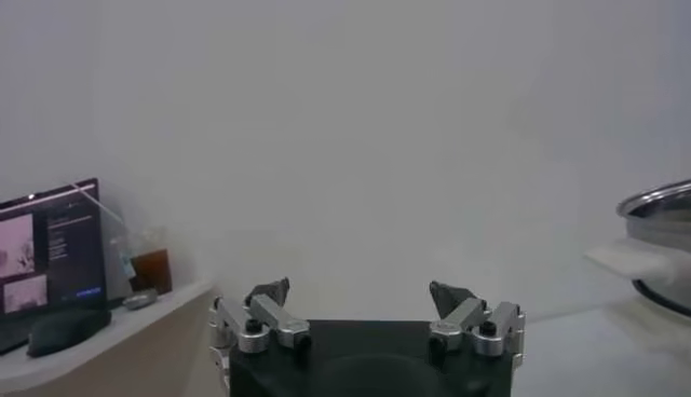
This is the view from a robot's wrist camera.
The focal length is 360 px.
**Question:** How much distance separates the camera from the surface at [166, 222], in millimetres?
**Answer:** 717

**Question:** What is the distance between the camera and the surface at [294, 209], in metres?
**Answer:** 0.677

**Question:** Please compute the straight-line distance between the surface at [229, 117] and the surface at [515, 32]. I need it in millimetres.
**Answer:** 538

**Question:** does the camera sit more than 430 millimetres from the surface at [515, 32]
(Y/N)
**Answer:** Y.

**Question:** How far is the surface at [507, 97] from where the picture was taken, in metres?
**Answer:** 0.611

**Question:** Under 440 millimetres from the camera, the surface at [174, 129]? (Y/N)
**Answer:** N.

